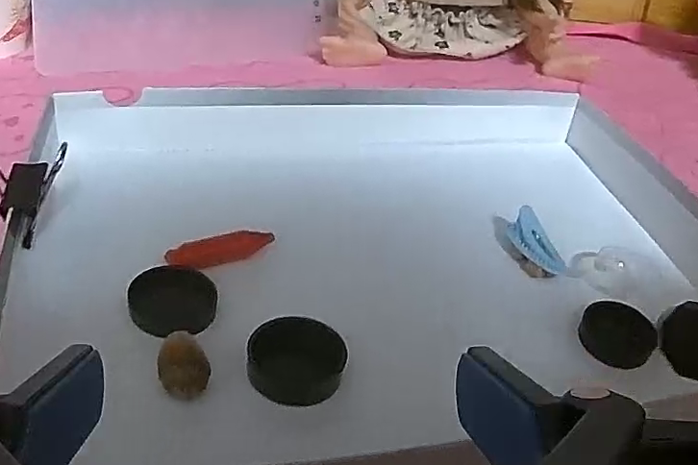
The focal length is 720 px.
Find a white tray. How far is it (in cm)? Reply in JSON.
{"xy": [386, 196], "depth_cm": 34.4}
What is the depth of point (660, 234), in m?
0.32
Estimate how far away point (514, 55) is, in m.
0.55
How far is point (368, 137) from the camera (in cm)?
38.3
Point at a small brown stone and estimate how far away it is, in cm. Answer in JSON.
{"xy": [184, 369], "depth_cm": 22.5}
